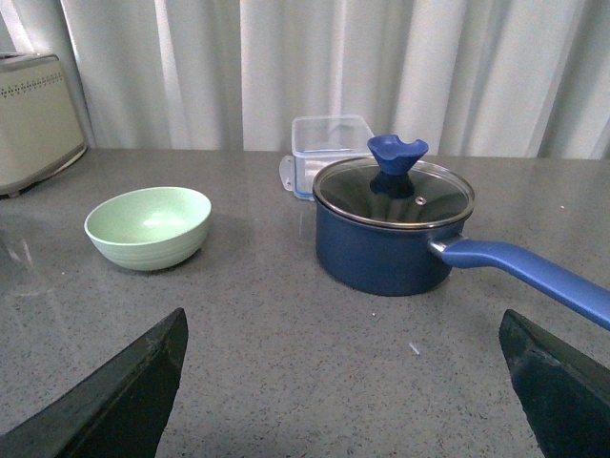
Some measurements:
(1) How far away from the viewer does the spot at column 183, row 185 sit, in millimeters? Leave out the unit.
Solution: 636
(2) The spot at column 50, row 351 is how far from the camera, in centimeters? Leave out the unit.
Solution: 33.0
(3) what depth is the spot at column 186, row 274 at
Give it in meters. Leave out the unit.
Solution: 0.427
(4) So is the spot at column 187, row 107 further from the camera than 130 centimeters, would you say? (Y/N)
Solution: N
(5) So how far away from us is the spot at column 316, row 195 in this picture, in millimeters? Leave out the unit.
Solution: 397
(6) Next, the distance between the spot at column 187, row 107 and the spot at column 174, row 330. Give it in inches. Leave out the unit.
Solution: 28.8
